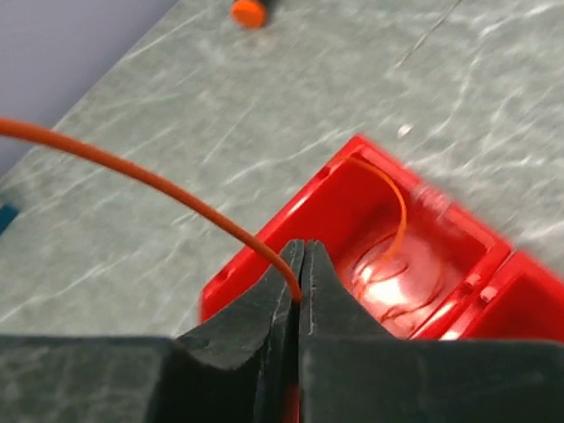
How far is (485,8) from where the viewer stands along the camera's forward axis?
407 millimetres

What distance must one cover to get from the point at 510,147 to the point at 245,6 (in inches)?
11.13

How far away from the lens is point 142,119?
505mm

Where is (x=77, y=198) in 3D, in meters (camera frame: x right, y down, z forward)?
(-0.197, -0.013, 0.493)

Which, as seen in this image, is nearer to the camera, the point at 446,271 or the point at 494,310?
the point at 494,310

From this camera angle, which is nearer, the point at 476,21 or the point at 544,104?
the point at 544,104

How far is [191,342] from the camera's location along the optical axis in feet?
0.251

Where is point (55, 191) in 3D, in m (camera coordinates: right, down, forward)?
(-0.224, -0.021, 0.509)

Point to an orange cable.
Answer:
[101, 160]

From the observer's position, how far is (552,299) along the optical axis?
0.778 feet

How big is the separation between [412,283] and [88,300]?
276 mm

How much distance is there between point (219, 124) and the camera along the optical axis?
1.524ft

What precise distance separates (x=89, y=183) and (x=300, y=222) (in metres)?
0.271

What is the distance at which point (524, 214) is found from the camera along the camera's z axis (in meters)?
0.329

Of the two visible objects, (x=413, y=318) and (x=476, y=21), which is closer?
(x=413, y=318)

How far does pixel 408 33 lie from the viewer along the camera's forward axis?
1.399ft

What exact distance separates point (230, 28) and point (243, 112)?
113 millimetres

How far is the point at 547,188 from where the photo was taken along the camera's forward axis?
1.083 ft
